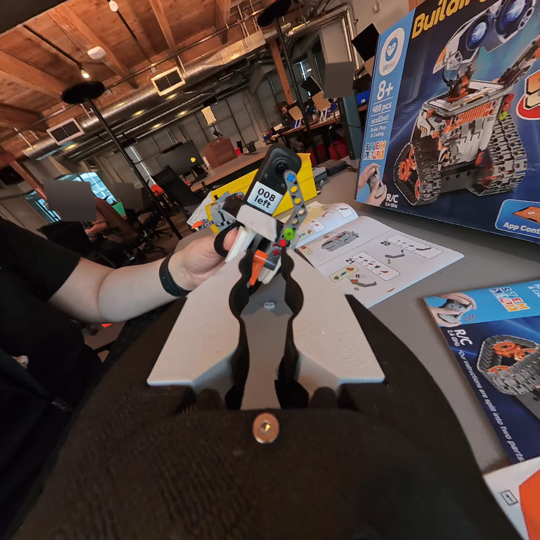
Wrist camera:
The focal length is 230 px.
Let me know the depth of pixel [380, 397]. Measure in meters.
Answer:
That's 0.060 m.
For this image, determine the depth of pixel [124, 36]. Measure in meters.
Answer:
Close to 4.140 m.
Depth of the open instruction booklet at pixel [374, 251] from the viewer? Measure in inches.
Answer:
Maybe 11.8 in.
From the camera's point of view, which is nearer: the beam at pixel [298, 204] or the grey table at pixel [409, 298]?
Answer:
The beam is nearer.
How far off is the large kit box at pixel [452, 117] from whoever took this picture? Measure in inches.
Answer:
I'd estimate 9.2 in.
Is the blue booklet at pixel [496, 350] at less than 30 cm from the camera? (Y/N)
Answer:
Y
